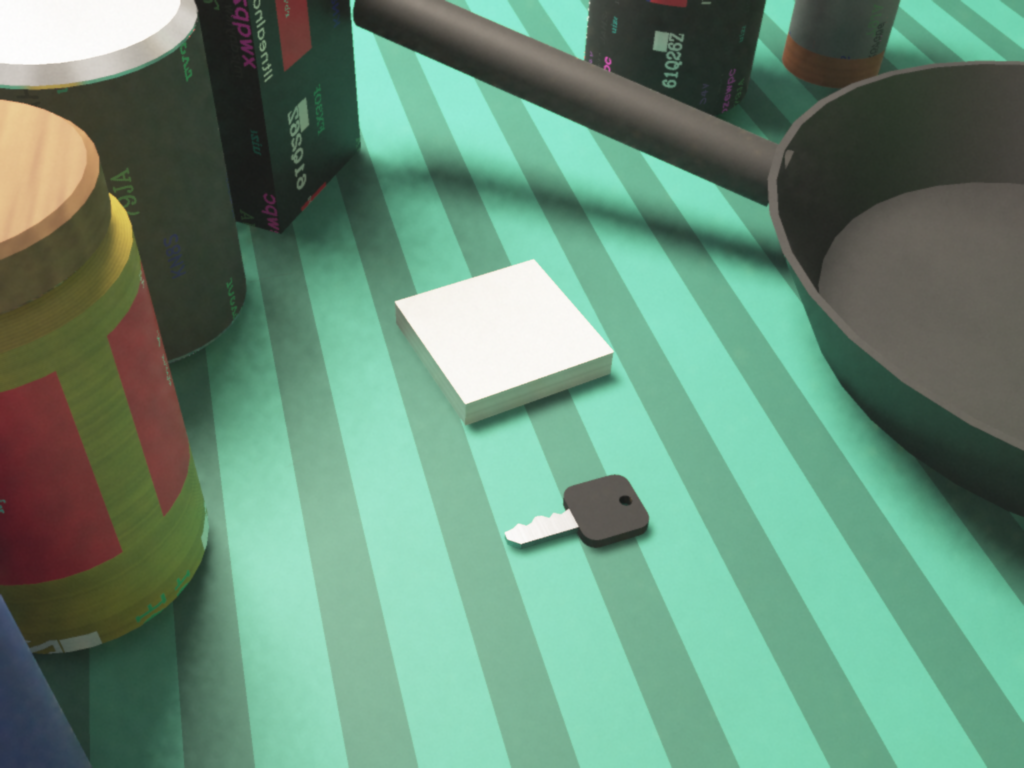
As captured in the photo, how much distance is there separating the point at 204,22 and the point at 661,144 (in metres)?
0.163

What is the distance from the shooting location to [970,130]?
435mm

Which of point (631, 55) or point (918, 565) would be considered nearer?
point (918, 565)

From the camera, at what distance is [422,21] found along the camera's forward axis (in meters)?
0.393

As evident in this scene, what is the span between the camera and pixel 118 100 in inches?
11.11

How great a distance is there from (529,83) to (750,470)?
165 mm

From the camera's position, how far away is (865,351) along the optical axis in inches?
11.88

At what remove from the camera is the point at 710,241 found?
1.351ft

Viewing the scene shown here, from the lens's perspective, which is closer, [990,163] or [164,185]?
[164,185]

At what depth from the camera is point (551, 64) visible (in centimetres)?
38.6

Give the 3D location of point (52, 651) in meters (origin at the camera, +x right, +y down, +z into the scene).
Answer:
(-0.116, 0.068, 0.267)

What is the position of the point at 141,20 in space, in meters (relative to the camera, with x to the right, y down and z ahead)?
(-0.102, -0.100, 0.291)

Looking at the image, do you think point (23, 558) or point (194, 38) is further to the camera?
point (194, 38)

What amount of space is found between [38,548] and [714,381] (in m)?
0.214

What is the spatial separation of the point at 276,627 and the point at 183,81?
0.154m

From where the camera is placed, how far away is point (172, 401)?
0.259 metres

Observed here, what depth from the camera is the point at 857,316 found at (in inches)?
14.82
